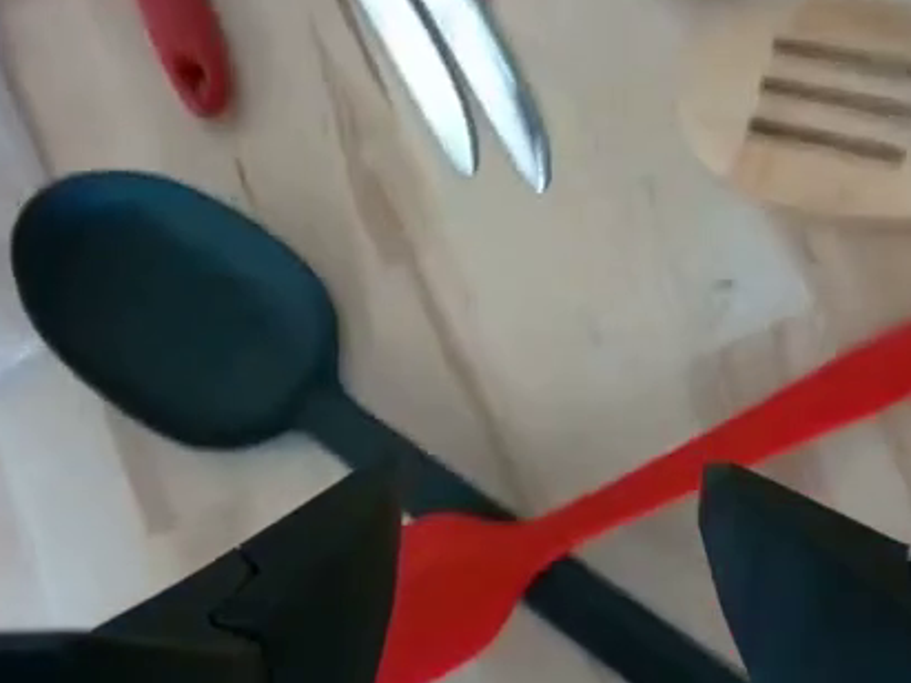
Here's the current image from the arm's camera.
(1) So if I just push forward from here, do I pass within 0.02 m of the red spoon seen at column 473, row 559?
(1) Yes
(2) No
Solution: (2) No
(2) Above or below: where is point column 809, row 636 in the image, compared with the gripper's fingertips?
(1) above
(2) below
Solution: (2) below
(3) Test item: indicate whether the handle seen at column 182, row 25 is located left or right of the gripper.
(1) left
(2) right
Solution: (1) left
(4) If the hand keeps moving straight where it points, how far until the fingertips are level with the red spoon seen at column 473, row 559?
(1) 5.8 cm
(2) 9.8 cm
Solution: (1) 5.8 cm
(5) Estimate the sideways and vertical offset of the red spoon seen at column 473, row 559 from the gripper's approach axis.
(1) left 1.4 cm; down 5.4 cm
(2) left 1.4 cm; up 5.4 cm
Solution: (1) left 1.4 cm; down 5.4 cm
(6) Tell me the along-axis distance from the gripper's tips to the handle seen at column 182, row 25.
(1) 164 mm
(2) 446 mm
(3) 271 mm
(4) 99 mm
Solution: (1) 164 mm
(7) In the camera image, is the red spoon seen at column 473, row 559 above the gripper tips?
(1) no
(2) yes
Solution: (1) no
